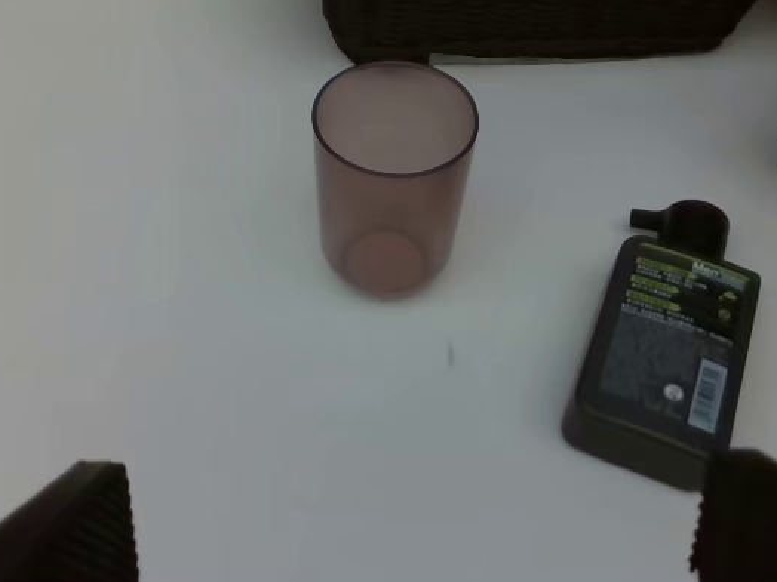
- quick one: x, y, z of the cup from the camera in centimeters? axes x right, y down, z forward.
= (0.1, -6.5, 41.3)
